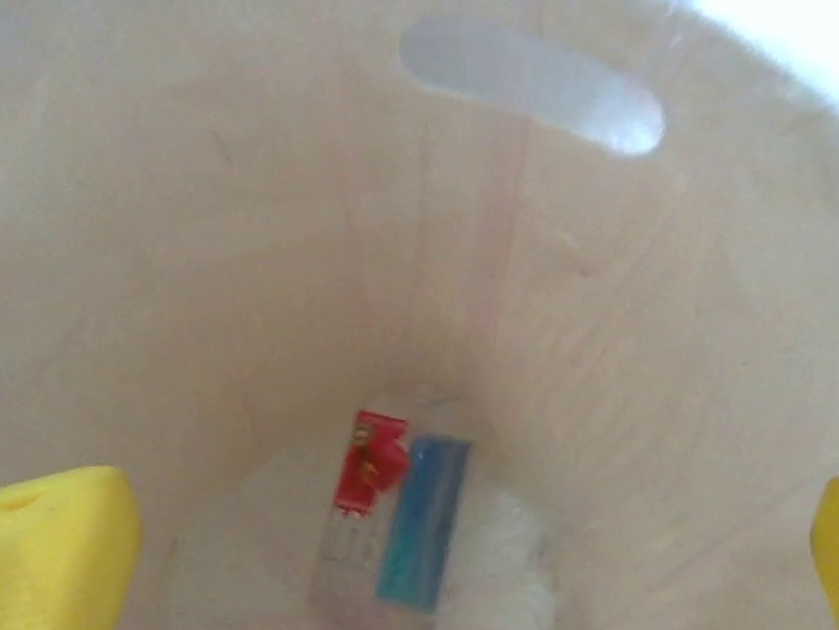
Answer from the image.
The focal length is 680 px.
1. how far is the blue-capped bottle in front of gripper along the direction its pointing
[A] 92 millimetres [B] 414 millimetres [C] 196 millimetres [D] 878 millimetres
C
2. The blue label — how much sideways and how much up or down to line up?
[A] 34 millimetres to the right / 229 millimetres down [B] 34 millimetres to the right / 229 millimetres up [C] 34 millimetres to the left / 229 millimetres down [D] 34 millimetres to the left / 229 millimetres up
C
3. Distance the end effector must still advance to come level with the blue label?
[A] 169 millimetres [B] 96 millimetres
A
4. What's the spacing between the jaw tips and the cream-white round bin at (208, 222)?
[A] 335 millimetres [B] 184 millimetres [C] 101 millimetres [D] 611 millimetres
B
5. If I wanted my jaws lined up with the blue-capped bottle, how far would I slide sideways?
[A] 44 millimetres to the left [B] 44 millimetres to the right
A
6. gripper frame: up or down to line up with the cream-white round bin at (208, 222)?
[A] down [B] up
A
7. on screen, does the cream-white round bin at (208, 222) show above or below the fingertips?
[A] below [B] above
B
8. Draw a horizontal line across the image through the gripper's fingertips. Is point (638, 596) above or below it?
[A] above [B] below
B
